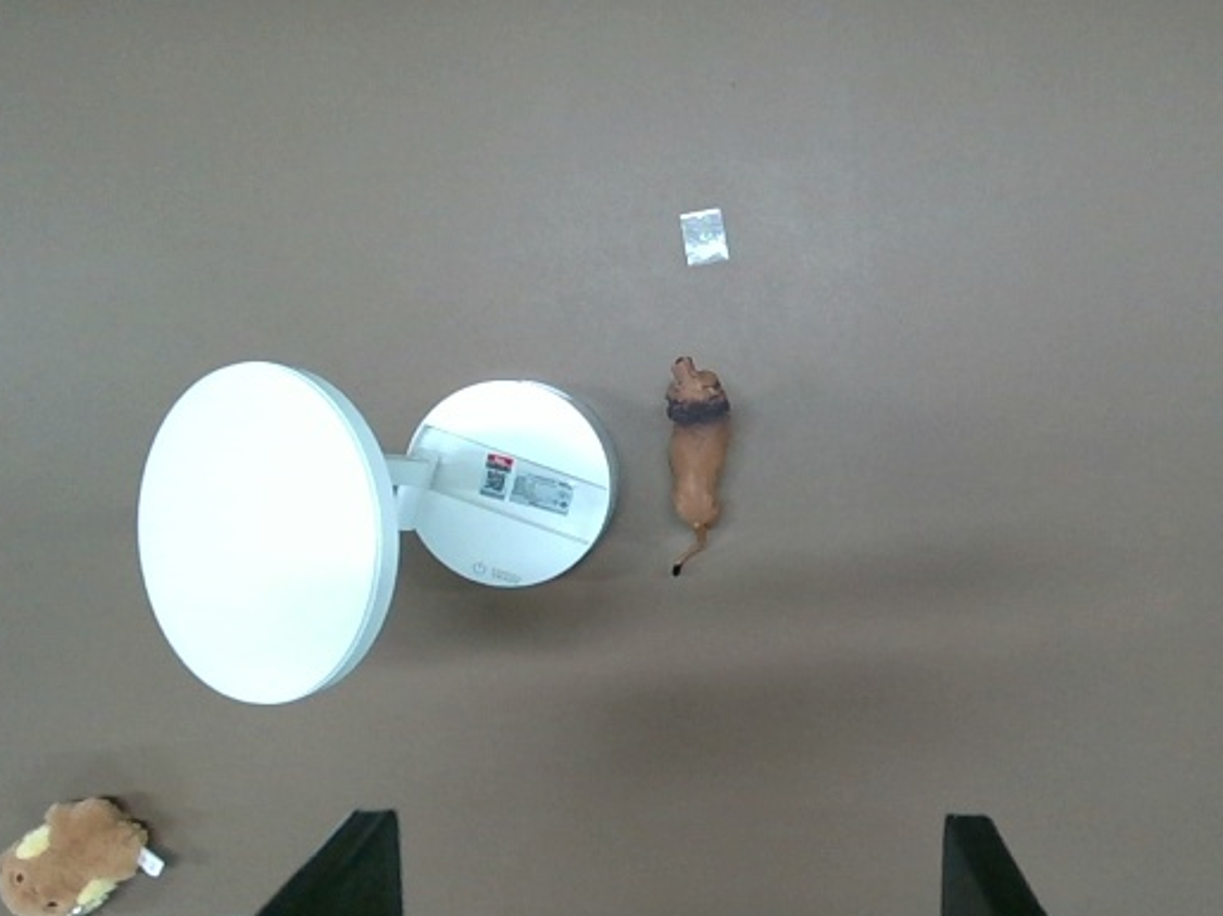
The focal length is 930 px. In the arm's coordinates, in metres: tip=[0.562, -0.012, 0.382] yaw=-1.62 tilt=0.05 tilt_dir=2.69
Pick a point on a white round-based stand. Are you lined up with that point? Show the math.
White round-based stand: at (274, 500)
Going straight down, the gripper lands at: (729, 503)
Offset right in the image: about -0.144 m
Offset up in the image: about 0.041 m
Image right, in the arm's axes = (cos(yaw), sin(yaw)) = (cos(-1.62), sin(-1.62)) = (-0.049, -0.999)
Image up, in the arm's axes = (-sin(yaw), cos(yaw)) = (0.999, -0.049)
Move = offset right * image right + offset up * image up = -0.144 * (-0.049, -0.999) + 0.041 * (0.999, -0.049) = (0.048, 0.142) m
Goal = tip + move = (0.562, -0.012) + (0.048, 0.142) = (0.610, 0.130) m
Distance to move = sqrt(0.048^2 + 0.142^2) = 0.150 m
Lined up (within 0.02 m)? 0.150 >= 0.02, so no
